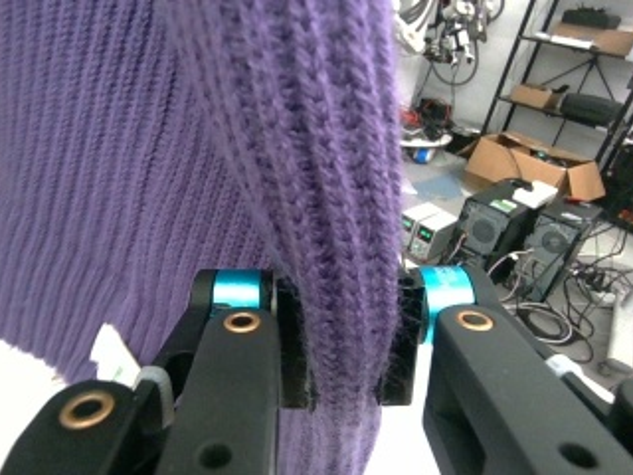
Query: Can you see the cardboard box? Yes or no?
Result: Yes.
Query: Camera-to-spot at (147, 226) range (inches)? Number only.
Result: 4.7
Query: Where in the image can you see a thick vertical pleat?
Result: (343, 297)
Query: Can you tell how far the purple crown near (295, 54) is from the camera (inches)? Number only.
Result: Purple crown not visible.
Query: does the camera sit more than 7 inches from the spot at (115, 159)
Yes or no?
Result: No.
